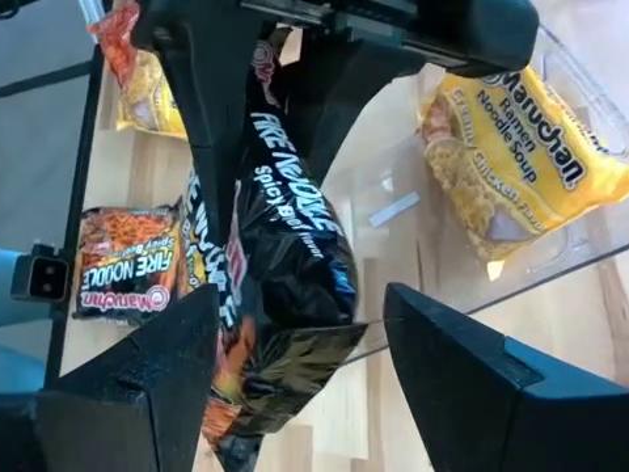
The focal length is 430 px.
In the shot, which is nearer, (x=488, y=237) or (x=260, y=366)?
(x=260, y=366)

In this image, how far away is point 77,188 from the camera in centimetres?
47.5

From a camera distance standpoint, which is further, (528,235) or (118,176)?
(118,176)

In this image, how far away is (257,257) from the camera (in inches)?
4.20

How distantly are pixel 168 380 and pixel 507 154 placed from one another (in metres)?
0.272

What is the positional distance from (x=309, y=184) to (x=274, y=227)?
0.062ft

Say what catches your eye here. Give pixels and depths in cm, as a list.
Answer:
- yellow packet (523,165): 27.6 cm

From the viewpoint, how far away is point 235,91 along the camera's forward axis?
12.4cm

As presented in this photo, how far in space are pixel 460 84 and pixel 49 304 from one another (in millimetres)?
448

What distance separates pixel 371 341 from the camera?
34.9 cm

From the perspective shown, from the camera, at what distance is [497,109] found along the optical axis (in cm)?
28.2

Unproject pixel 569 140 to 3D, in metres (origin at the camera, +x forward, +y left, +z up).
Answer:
(0.245, -0.138, 0.052)

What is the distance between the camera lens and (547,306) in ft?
1.059

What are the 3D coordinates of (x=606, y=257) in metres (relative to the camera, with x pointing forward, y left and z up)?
(0.320, -0.204, -0.015)

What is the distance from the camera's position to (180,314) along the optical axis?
0.273 ft

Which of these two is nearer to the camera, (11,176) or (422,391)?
(422,391)

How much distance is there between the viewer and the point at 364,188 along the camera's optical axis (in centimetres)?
38.0

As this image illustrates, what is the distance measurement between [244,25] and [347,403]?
301 millimetres
